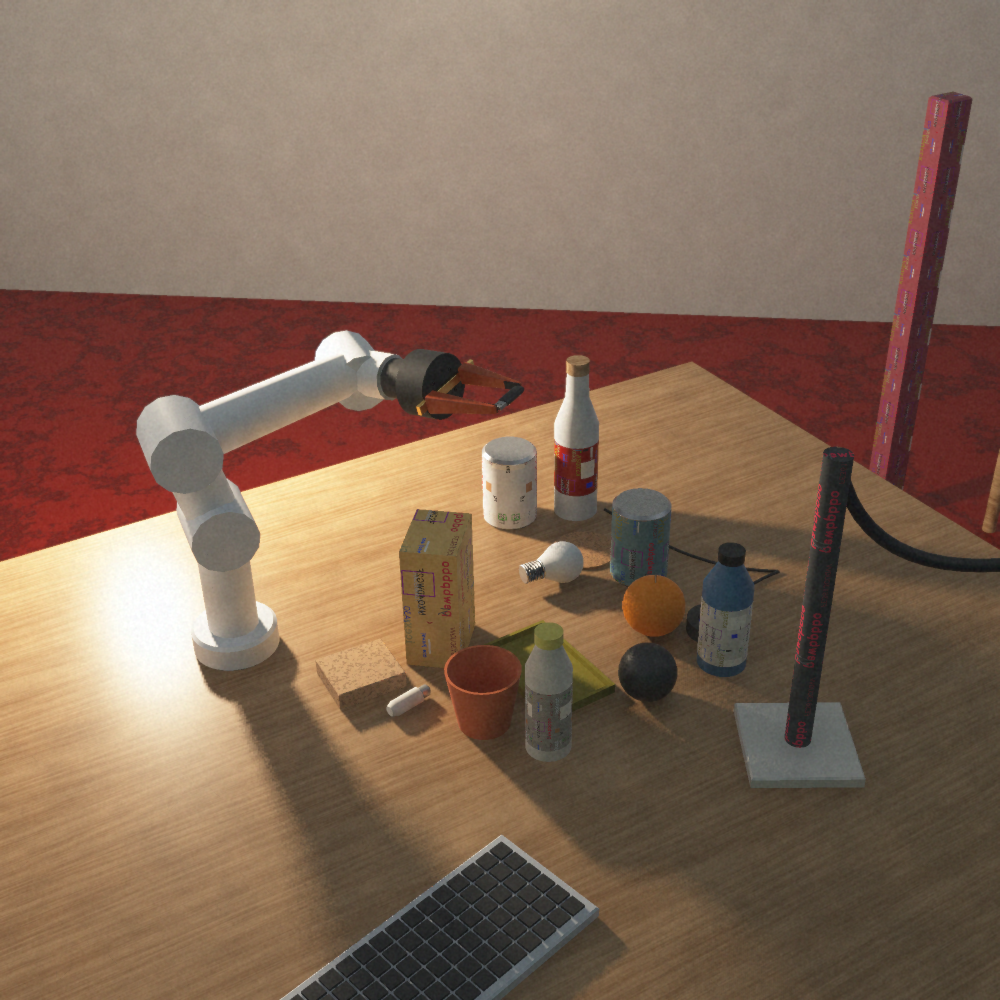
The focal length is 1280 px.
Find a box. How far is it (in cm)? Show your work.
Position in the image: (360, 673)
Edge pixels: (325, 685), (397, 661)
Apparent size = sqrt((397 - 325)^2 + (685 - 661)^2) = 76 px
Real size: about 8.8 cm
Distance from the camera = focal length * real size / apparent size = 1280 * 8.8 / 76 = 148.2 cm
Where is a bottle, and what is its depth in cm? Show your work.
Position in the image: (548, 696)
Edge pixels: (525, 691), (571, 691)
Apparent size = 571 - 525 = 46 px
Real size: about 4.8 cm
Distance from the camera = focal length * real size / apparent size = 1280 * 4.8 / 46 = 133.6 cm
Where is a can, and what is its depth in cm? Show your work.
Position in the image: (509, 483)
Edge pixels: (509, 437), (509, 529)
Apparent size = 529 - 437 = 92 px
Real size: about 12.5 cm
Distance from the camera = focal length * real size / apparent size = 1280 * 12.5 / 92 = 173.9 cm
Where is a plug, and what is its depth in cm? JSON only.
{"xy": [509, 397], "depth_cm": 152.8}
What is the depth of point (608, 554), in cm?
169.8
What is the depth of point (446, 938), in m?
1.162
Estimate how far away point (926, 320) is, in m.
2.620
